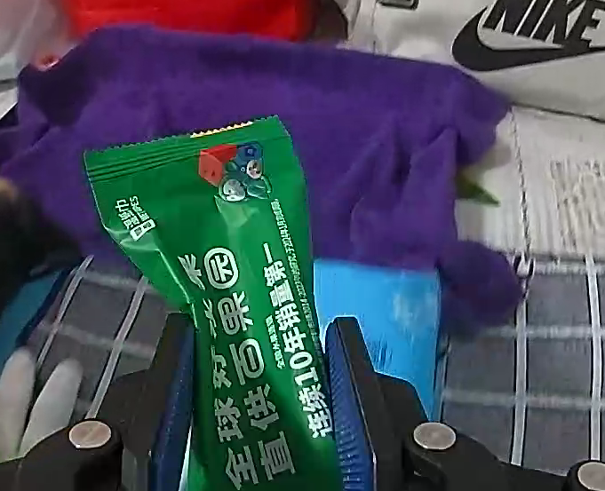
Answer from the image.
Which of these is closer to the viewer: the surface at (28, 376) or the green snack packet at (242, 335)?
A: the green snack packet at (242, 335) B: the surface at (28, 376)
A: the green snack packet at (242, 335)
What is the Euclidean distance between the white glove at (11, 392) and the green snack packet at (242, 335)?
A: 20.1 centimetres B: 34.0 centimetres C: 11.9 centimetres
A: 20.1 centimetres
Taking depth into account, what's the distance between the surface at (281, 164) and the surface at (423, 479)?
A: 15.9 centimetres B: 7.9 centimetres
B: 7.9 centimetres
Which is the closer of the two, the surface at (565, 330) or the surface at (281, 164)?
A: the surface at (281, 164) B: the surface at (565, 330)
A: the surface at (281, 164)
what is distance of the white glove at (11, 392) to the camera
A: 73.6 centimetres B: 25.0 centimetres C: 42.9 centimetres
B: 25.0 centimetres
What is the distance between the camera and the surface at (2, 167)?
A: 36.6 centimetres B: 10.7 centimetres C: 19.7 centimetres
A: 36.6 centimetres
